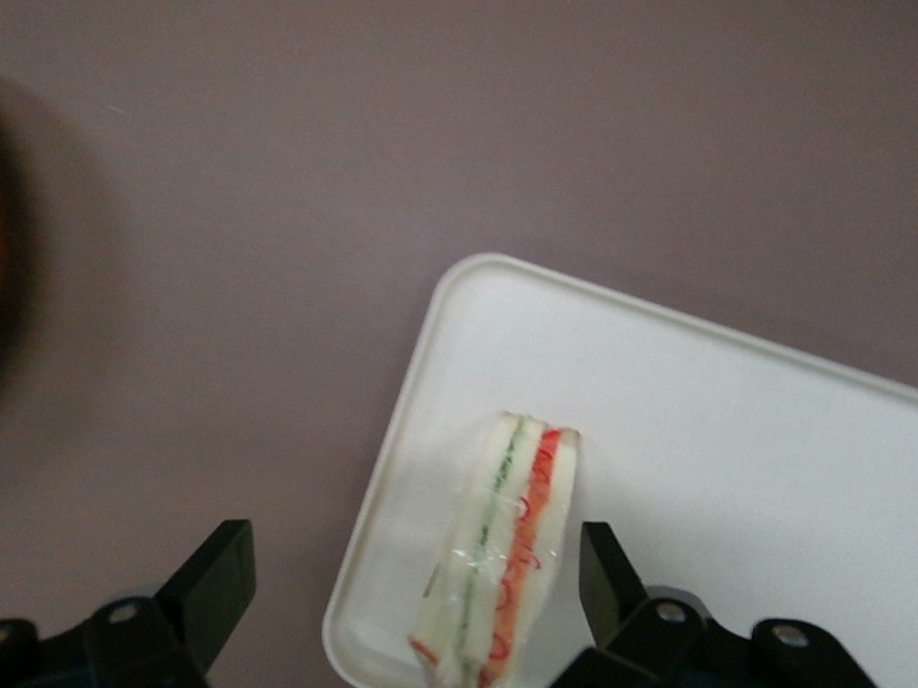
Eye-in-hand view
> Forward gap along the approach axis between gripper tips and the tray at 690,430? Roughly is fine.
15 centimeters
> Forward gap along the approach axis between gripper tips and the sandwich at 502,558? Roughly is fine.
9 centimeters
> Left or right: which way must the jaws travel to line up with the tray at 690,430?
right
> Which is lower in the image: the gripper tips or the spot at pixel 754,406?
the gripper tips
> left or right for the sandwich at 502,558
right
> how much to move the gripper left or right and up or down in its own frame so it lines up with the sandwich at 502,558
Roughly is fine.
3 centimeters to the right and 6 centimeters down
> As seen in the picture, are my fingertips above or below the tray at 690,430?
below
